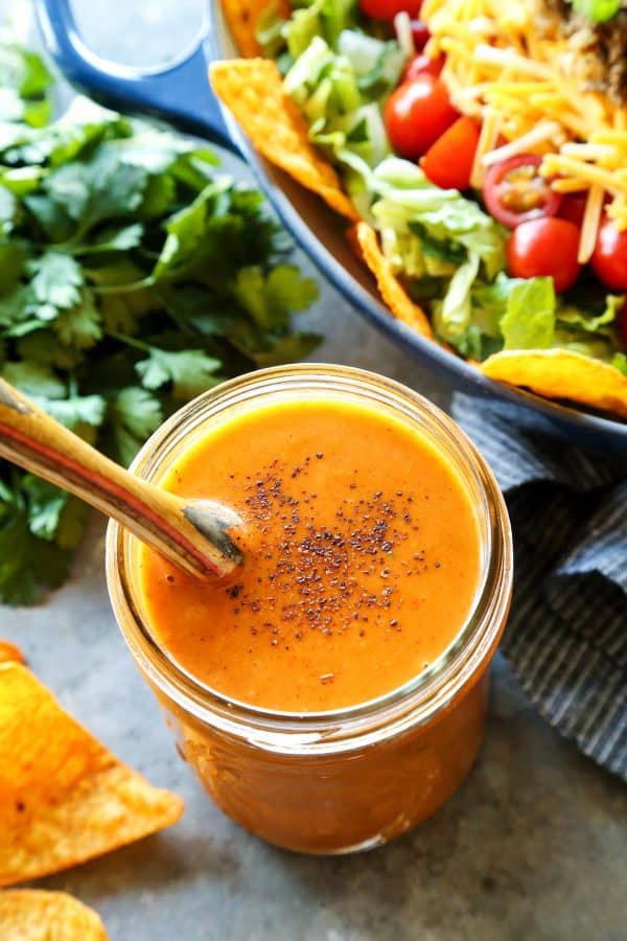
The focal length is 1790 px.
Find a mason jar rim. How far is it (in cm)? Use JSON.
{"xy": [391, 702], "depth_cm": 38.6}
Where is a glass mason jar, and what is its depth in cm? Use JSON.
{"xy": [357, 740], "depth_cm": 39.1}
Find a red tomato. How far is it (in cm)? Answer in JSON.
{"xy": [418, 115], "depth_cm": 50.4}
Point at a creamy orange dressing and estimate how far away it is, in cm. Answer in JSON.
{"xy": [319, 556], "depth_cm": 40.5}
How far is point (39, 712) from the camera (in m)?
0.459
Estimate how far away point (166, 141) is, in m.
0.512
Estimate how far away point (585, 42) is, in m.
0.483
